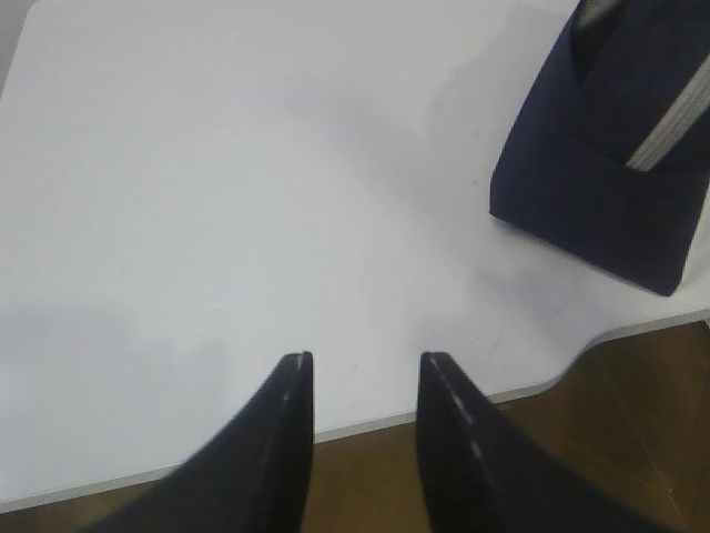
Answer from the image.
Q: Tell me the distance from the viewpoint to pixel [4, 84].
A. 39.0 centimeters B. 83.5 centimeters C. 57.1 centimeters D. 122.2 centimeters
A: C. 57.1 centimeters
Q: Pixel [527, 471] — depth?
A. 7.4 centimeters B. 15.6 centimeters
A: A. 7.4 centimeters
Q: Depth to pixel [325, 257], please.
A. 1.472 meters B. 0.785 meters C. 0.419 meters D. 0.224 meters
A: C. 0.419 meters
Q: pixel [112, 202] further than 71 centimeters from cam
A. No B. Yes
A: A. No
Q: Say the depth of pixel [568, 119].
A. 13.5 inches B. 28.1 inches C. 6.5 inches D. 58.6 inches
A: A. 13.5 inches
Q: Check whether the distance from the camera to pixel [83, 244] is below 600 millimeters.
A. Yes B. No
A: A. Yes
